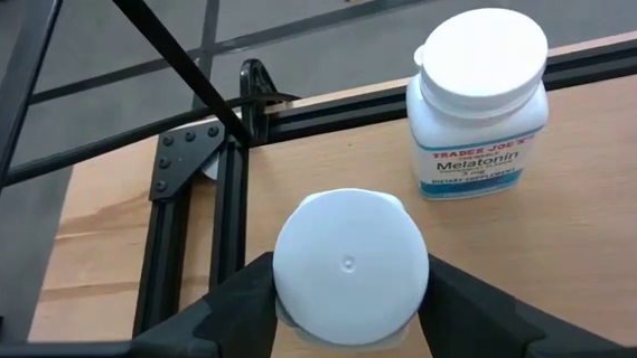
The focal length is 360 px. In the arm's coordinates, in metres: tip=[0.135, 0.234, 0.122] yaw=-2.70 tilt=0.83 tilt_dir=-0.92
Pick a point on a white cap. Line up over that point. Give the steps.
White cap: pixel (352, 263)
Where the gripper would land: (348, 267)
Gap right in the image ≈ 0.004 m
Gap up in the image ≈ -0.005 m
Image right, in the arm's axes = (cos(yaw), sin(yaw)) = (cos(-2.70), sin(-2.70)) = (-0.904, -0.427)
Image up, in the arm's axes = (-sin(yaw), cos(yaw)) = (0.427, -0.904)
Move = gap right × image right + gap up × image up = 0.004 × (-0.904, -0.427) + (-0.005) × (0.427, -0.904) = (-0.006, 0.003) m
Target = tip + move = (0.135, 0.234) + (-0.006, 0.003) = (0.129, 0.237) m
Length of the move = √((-0.006)² + 0.003²) = 0.007 m
Lined up already (within 0.02 m)? 0.007 < 0.02, so yes
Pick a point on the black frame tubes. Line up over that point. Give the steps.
Black frame tubes: pixel (195, 77)
Where the gripper would land: (348, 267)
Gap right in the image ≈ -0.073 m
Gap up in the image ≈ 0.104 m
Image right, in the arm's axes = (cos(yaw), sin(yaw)) = (cos(-2.70), sin(-2.70)) = (-0.904, -0.427)
Image up, in the arm's axes = (-sin(yaw), cos(yaw)) = (0.427, -0.904)
Move = gap right × image right + gap up × image up = -0.073 × (-0.904, -0.427) + 0.104 × (0.427, -0.904) = (0.110, -0.063) m
Target = tip + move = (0.135, 0.234) + (0.110, -0.063) = (0.245, 0.171) m
Length of the move = √(0.110² + (-0.063)²) = 0.127 m
Lined up already (within 0.02 m)? 0.127 ≥ 0.02, so no
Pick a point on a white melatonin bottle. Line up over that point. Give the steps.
White melatonin bottle: pixel (477, 106)
Where the gripper would land: (348, 267)
Gap right in the image ≈ 0.046 m
Gap up in the image ≈ 0.050 m
Image right, in the arm's axes = (cos(yaw), sin(yaw)) = (cos(-2.70), sin(-2.70)) = (-0.904, -0.427)
Image up, in the arm's axes = (-sin(yaw), cos(yaw)) = (0.427, -0.904)
Move = gap right × image right + gap up × image up = 0.046 × (-0.904, -0.427) + 0.050 × (0.427, -0.904) = (-0.020, -0.065) m
Target = tip + move = (0.135, 0.234) + (-0.020, -0.065) = (0.115, 0.169) m
Length of the move = √((-0.020)² + (-0.065)²) = 0.068 m
Lined up already (within 0.02 m)? 0.068 ≥ 0.02, so no
